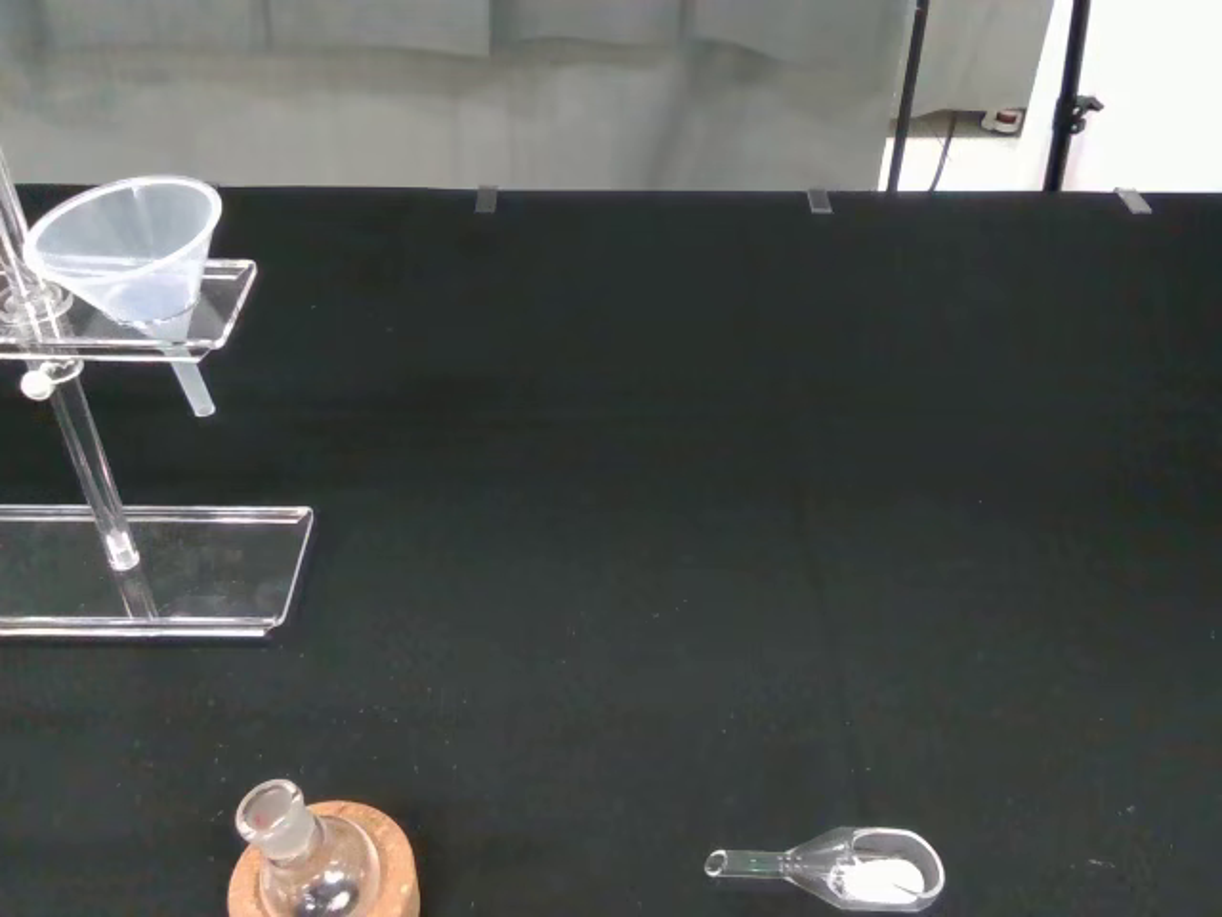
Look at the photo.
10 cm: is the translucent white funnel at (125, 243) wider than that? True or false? false
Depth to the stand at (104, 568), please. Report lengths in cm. approximately 67.8 cm
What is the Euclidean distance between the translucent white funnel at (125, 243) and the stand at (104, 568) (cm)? approximately 21.7 cm
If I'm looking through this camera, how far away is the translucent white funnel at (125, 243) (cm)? approximately 55.2 cm
